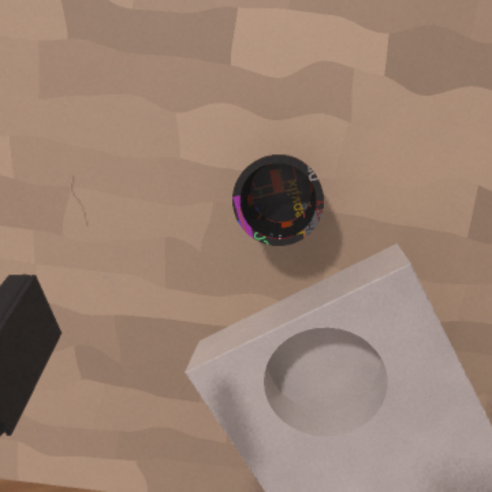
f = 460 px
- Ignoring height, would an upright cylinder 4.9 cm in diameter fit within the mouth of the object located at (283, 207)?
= No
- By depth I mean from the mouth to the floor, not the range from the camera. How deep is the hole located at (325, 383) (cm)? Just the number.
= 1.7
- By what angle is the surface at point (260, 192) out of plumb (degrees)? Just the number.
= 90
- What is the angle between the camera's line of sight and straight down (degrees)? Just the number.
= 18
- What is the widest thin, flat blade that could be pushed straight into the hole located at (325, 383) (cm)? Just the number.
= 4.6
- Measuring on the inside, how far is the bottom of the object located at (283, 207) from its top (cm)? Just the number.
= 1.9
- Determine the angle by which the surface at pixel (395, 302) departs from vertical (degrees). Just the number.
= 90
